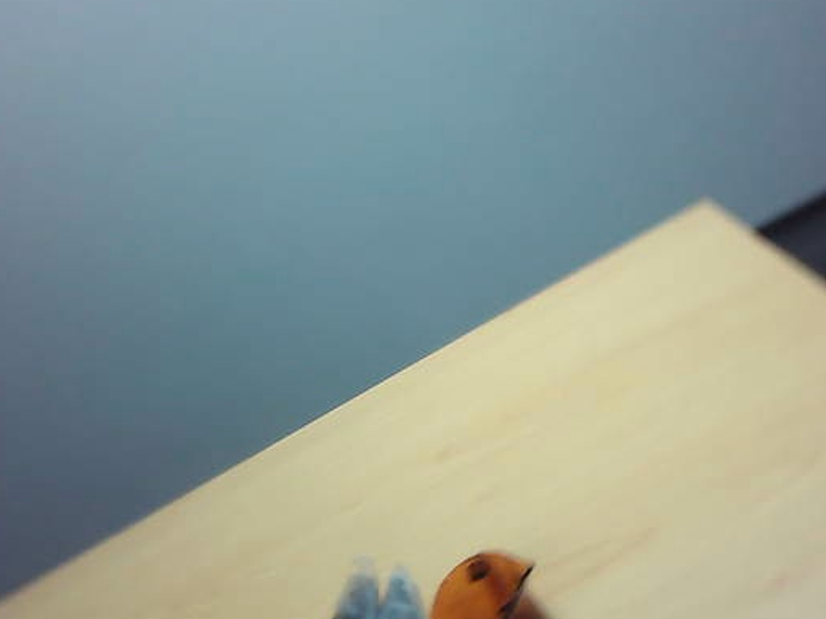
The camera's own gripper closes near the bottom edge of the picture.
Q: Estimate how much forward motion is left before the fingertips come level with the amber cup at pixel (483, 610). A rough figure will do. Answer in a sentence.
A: Moving straight along its axis, the tool tip reaches the level of the amber cup at pixel (483, 610) after 22 centimetres.
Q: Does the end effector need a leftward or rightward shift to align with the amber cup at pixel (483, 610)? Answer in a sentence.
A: With respect to the fingers, the amber cup at pixel (483, 610) is located on the right.
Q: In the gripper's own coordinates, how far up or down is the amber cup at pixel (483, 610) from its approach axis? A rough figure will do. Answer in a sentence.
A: For the arm to point straight at the amber cup at pixel (483, 610), its up/down shift in the end effector's frame is 31 centimetres down.
